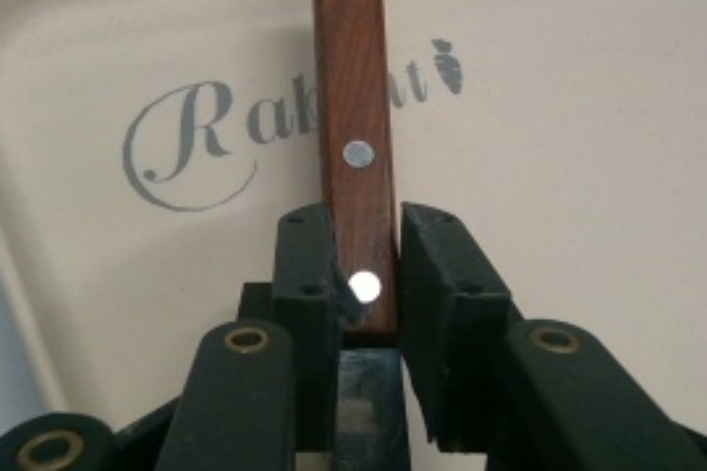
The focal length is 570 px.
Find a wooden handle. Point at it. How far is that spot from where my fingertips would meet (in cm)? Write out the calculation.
Where the fingertips would meet: pixel (357, 256), depth ~ 11.2 cm
Wooden handle: pixel (349, 43), depth ~ 11.7 cm
Forward = object depth - fingertip depth = 11.7 - 11.2 = 0.5 cm
Right of the fingertips ~ -0.1 cm
Down from the fingertips ~ -4.4 cm
Distance = sqrt(forward**2 + right**2 + down**2) = sqrt(0.5**2 + (-0.1)**2 + (-4.4)**2) = 4.4 cm
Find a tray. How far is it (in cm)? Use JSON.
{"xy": [632, 142], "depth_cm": 17.2}
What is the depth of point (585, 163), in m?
0.162
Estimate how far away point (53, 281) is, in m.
0.106
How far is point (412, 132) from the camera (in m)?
0.148
